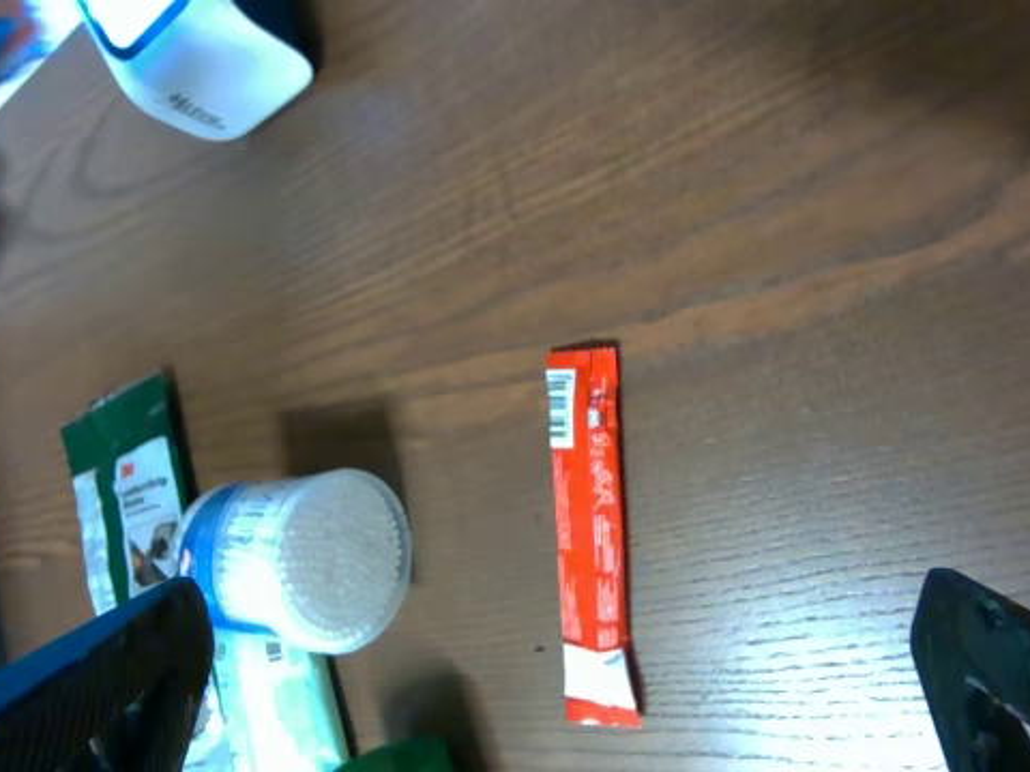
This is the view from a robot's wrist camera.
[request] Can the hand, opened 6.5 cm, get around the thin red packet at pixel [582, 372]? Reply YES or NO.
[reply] YES
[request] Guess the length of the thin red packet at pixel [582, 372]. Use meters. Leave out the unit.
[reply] 0.157
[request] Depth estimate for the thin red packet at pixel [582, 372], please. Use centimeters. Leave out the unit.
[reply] 28.8
